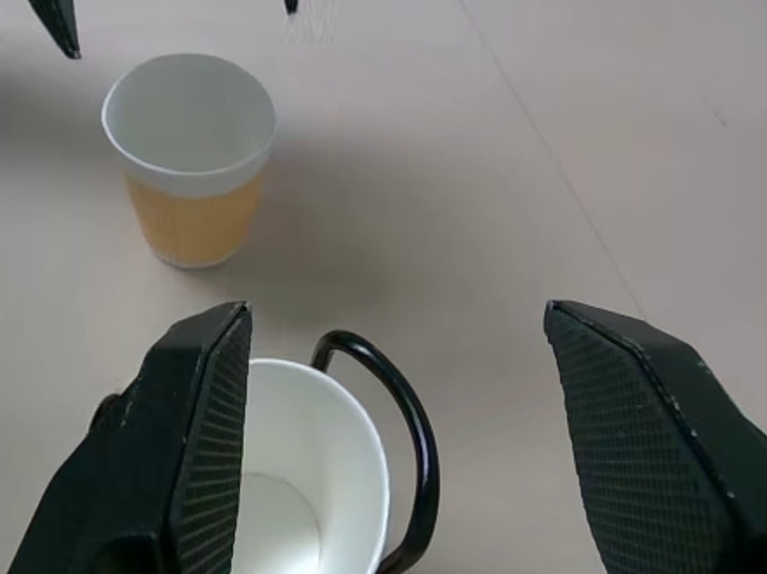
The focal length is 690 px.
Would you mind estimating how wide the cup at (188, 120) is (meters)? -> 0.067m, roughly.
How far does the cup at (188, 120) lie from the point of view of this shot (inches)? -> I'd estimate 12.9in.
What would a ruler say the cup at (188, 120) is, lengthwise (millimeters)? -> 99mm, roughly.
